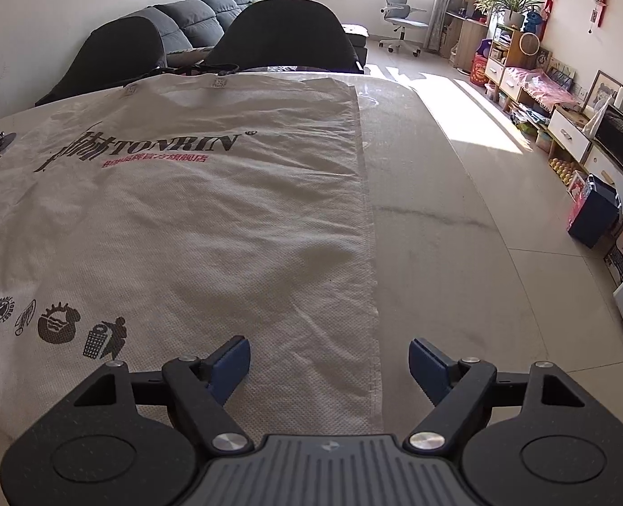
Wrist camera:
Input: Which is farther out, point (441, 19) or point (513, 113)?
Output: Point (441, 19).
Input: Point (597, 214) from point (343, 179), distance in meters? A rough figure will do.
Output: 1.7 m.
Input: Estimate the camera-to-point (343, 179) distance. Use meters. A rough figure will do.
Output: 0.3 m.
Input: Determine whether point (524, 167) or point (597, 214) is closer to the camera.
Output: Point (597, 214).
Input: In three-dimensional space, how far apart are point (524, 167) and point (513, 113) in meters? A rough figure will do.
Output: 0.9 m.
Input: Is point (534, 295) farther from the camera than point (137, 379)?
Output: Yes.
